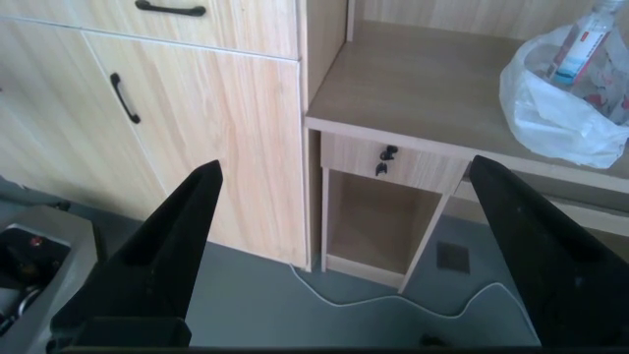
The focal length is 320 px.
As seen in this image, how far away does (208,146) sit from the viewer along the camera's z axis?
701 millimetres

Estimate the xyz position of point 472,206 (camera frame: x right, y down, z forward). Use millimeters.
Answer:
(543, 75, 1092)

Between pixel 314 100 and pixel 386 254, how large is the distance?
1.855ft

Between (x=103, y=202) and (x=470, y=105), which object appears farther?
(x=103, y=202)

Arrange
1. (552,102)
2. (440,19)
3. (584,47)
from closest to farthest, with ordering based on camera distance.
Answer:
(552,102) < (584,47) < (440,19)

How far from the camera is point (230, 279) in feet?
3.385

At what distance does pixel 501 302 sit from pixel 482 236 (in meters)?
0.220

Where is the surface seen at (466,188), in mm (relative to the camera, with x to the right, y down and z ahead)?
(291, 9, 608)

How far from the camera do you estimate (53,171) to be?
1.015 metres

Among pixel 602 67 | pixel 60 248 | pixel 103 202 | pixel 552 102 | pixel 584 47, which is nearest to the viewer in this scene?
pixel 552 102

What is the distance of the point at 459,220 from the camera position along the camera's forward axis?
1.141 m

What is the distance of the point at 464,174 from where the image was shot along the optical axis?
1.966 ft

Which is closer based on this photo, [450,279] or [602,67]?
[602,67]

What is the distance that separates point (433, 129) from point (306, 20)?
0.280 meters

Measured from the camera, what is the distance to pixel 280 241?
911 mm

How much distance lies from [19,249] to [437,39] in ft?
4.221

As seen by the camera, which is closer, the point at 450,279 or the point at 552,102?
the point at 552,102

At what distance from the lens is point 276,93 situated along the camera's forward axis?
56.2 cm

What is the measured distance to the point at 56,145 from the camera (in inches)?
34.95

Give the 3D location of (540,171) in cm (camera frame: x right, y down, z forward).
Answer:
(37.1, -2.0, 52.2)

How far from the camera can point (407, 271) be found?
2.978 ft

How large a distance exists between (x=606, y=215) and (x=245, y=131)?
674 mm

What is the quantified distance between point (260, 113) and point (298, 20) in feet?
0.617
